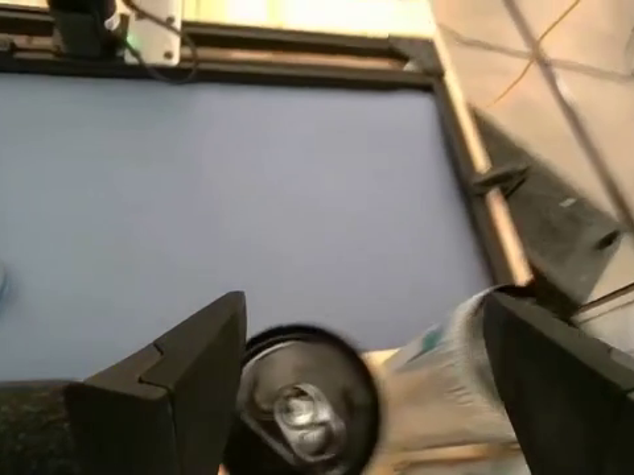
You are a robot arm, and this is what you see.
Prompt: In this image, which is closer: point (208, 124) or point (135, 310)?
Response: Point (135, 310) sits closer.

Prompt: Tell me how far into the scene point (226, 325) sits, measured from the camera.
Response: Around 8.5 centimeters.

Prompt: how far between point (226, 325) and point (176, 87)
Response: The distance is about 40.9 centimeters.

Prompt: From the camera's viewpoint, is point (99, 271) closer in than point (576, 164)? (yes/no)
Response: yes

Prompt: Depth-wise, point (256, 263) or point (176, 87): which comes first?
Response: Point (256, 263) is closer.

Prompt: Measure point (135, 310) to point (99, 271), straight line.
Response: ~4.4 centimeters

